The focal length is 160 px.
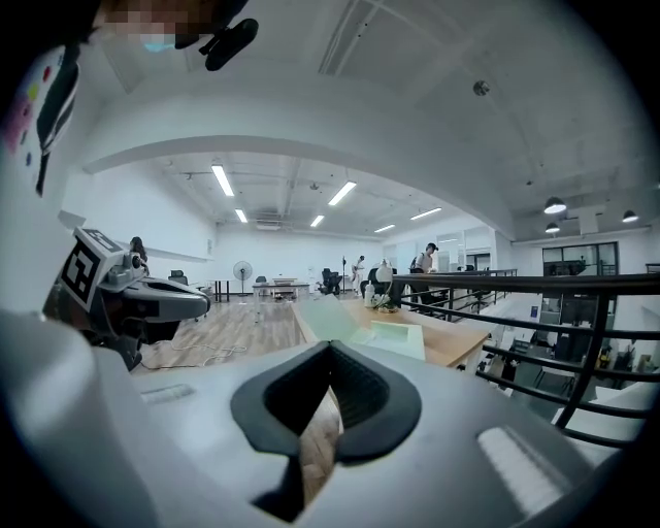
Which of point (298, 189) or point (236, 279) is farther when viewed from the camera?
point (236, 279)

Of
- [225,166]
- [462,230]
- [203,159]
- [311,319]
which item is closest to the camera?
[311,319]

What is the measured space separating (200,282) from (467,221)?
9387 mm

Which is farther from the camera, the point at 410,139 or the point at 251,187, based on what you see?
the point at 251,187

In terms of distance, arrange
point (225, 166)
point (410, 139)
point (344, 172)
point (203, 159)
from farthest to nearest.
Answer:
point (344, 172), point (225, 166), point (203, 159), point (410, 139)

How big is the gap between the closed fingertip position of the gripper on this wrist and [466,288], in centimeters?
108.7

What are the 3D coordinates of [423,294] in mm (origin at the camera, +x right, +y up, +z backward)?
(1149, -362, -1713)

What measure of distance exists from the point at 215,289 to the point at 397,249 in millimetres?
7286

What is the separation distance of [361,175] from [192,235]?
17.827 feet

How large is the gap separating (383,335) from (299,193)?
4972mm

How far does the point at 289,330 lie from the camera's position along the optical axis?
2.747m

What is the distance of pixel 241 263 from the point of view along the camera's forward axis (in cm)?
560.3

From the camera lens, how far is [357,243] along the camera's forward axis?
648.1 cm

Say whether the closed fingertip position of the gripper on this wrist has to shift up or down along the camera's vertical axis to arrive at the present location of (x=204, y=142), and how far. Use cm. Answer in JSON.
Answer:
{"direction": "up", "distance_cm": 113.6}

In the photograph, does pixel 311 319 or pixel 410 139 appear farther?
pixel 410 139

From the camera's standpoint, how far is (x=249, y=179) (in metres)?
3.608

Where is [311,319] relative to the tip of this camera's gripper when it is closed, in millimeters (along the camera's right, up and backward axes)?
(-62, -166, -498)

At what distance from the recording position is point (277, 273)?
19.202ft

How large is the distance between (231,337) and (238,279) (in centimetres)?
399.9

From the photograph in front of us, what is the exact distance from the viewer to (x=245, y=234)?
18.779ft

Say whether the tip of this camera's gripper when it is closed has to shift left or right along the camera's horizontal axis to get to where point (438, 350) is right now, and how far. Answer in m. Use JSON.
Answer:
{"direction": "right", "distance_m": 0.435}

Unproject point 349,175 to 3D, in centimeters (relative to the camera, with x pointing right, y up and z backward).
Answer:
(54.0, 240.0, -384.4)

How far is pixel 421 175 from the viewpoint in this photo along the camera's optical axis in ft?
5.404

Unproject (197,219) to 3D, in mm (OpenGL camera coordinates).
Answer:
(-4389, 1526, -4179)

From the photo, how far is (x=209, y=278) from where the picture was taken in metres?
5.234

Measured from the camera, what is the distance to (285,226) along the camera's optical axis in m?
5.979

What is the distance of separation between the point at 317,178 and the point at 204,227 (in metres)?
4.388
